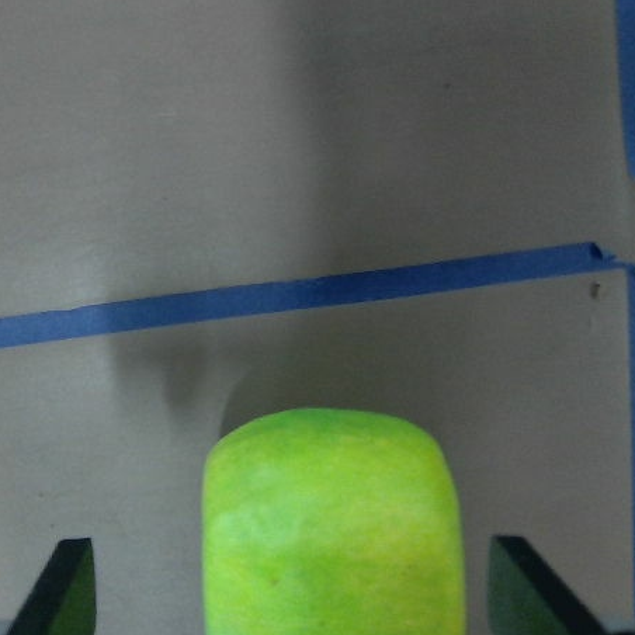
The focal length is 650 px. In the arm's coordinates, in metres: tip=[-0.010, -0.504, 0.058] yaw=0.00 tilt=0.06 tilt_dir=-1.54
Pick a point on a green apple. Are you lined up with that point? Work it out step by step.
Green apple: pixel (332, 531)
Where the gripper would land: (294, 546)
Error right in the image ≈ 0.008 m
Error up in the image ≈ 0.007 m
Image right, in the arm's axes = (cos(yaw), sin(yaw)) = (cos(0.00), sin(0.00)) = (1.000, 0.000)
Image up, in the arm's axes = (-sin(yaw), cos(yaw)) = (0.000, 1.000)
Move = error right × image right + error up × image up = 0.008 × (1.000, 0.000) + 0.007 × (0.000, 1.000) = (0.008, 0.007) m
Goal = tip + move = (-0.010, -0.504) + (0.008, 0.007) = (-0.002, -0.497) m
Length of the move = √(0.008² + 0.007²) = 0.011 m
Lined up (within 0.02 m)? 0.011 < 0.02, so yes
